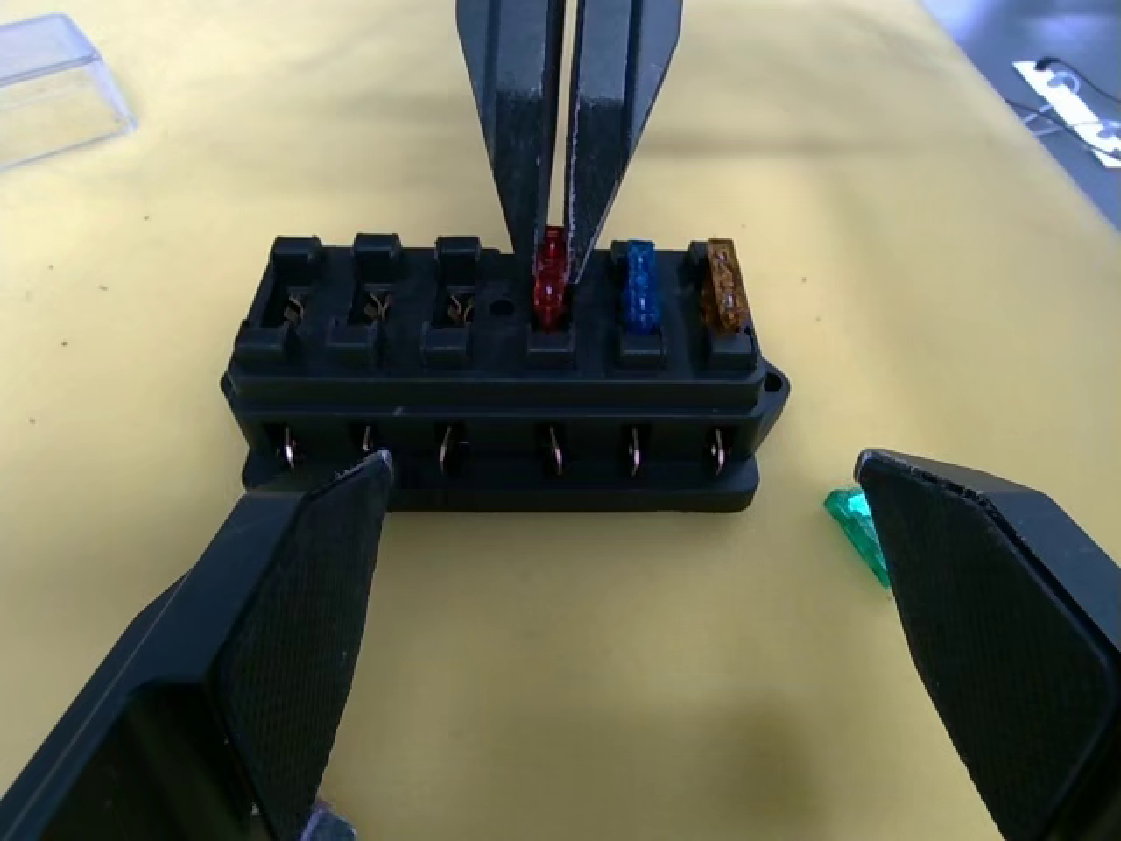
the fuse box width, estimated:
5 cm
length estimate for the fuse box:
10 cm
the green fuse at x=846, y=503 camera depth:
12 cm
